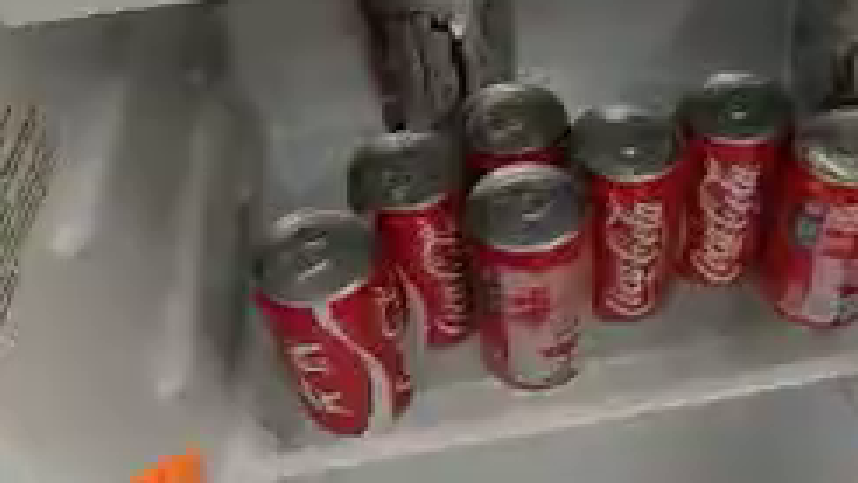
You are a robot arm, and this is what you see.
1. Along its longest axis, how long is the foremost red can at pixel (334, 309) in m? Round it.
About 0.11 m
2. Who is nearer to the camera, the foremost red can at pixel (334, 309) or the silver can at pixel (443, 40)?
The foremost red can
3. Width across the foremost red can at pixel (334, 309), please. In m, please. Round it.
About 0.05 m
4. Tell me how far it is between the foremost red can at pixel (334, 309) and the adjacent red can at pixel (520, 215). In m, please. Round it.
About 0.09 m
